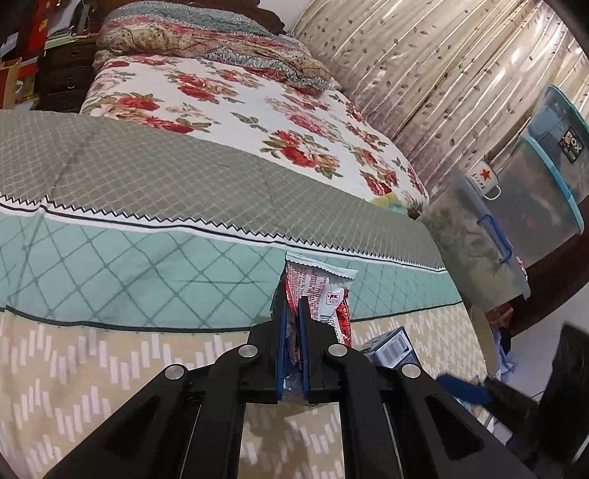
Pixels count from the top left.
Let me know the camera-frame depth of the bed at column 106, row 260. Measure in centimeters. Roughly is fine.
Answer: 13 centimeters.
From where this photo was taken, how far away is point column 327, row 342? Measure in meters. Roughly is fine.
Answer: 0.09 meters.
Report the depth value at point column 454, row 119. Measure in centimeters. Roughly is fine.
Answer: 98 centimeters.
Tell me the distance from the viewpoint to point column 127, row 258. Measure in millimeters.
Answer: 137 millimeters.
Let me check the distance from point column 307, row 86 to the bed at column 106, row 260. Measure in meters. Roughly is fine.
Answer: 1.39 meters.
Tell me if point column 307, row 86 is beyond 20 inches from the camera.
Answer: Yep.
